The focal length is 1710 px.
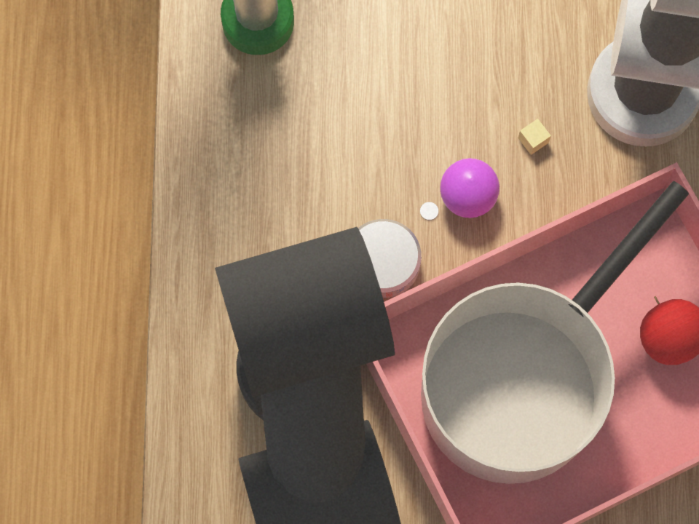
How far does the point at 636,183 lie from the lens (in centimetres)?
187.8

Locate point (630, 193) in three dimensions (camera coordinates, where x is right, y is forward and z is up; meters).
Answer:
(0.312, 1.894, 0.076)

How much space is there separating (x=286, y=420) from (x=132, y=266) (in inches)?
56.35

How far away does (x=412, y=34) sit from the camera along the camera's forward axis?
2004 millimetres

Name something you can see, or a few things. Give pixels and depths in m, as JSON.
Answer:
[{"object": "ball", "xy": [470, 188], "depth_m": 1.887}, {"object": "cube", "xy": [534, 136], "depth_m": 1.944}]

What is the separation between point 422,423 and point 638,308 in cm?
27.5

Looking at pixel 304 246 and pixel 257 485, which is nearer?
pixel 304 246

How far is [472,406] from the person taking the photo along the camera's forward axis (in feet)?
6.18

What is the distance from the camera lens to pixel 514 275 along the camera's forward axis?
192.5 centimetres

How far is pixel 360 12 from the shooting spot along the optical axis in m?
2.01

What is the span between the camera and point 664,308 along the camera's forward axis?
6.067 ft

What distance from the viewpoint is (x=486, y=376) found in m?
1.89

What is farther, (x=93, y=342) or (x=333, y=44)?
(x=93, y=342)

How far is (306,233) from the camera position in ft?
6.37

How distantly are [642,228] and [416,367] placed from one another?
0.30 m

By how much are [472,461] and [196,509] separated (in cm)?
31.3

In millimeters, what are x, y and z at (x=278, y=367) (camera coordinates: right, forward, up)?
(-52, 1248, -77)
